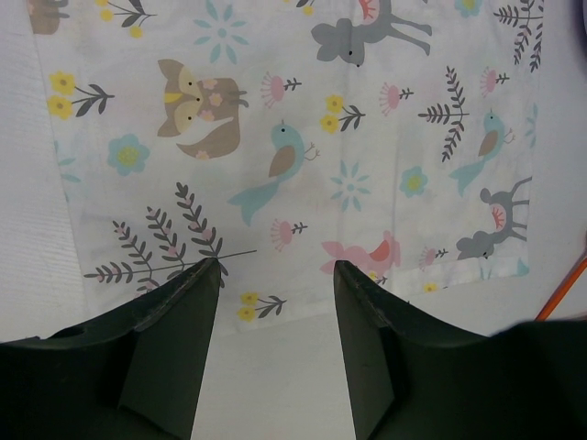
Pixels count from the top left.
The left/right displacement of the orange utensil at pixel (580, 266) relative to the tool tip is 32.5 cm to the right.
